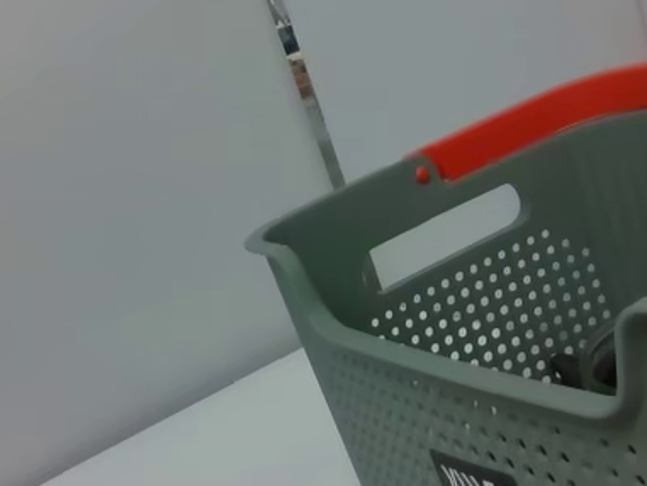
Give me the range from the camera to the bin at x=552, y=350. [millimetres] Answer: 620 mm from the camera.
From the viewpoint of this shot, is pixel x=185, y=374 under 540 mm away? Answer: no
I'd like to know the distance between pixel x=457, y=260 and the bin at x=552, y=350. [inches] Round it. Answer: Approximately 3 in.
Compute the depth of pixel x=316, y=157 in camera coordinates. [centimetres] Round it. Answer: 97 cm.
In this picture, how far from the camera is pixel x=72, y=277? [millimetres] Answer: Somewhere near 887 mm.
